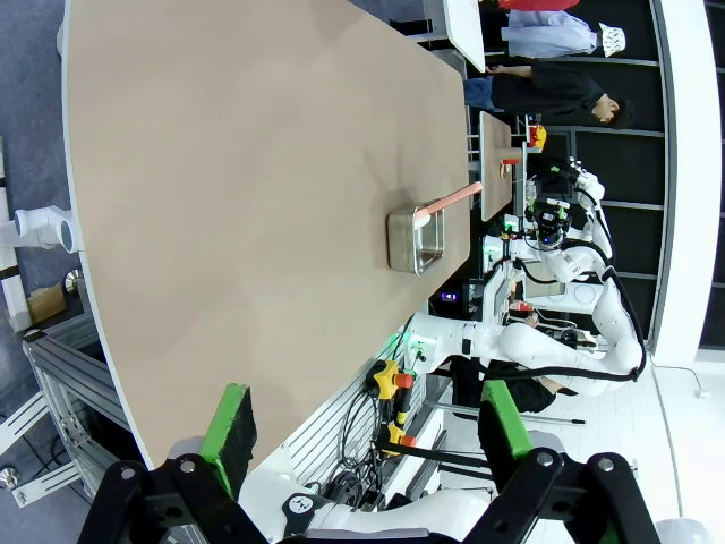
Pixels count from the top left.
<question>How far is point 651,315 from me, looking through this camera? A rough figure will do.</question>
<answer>About 402 cm.</answer>
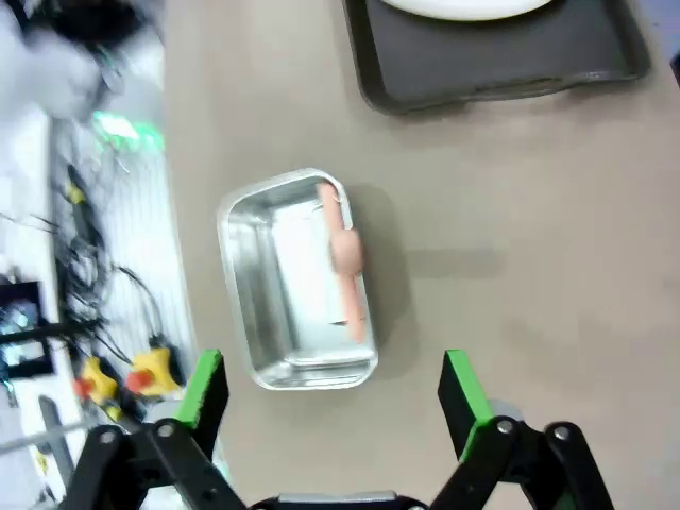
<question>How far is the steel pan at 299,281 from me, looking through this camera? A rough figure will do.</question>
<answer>About 39 cm.</answer>
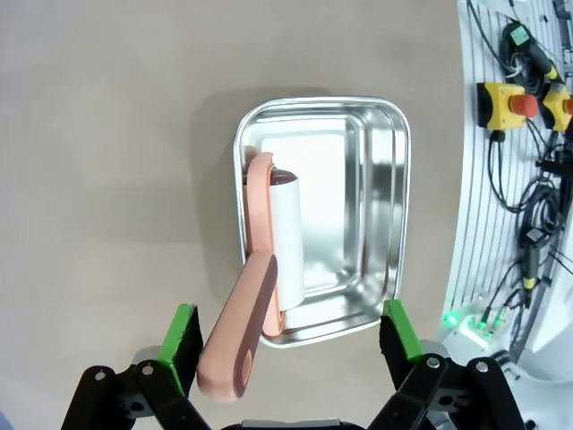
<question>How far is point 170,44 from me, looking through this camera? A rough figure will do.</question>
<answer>About 21 cm.</answer>
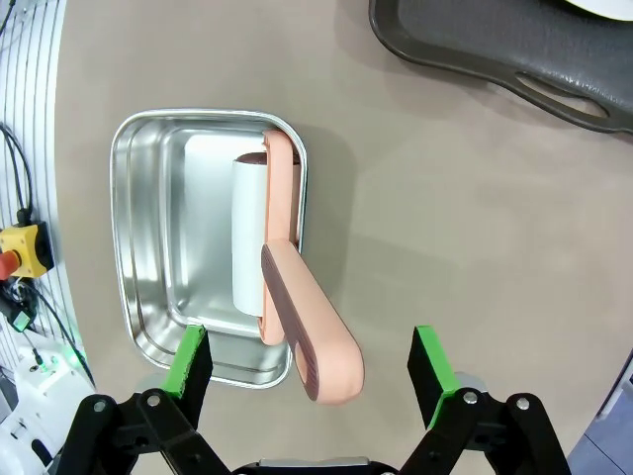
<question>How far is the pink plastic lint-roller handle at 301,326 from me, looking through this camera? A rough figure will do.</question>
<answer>About 12 cm.</answer>
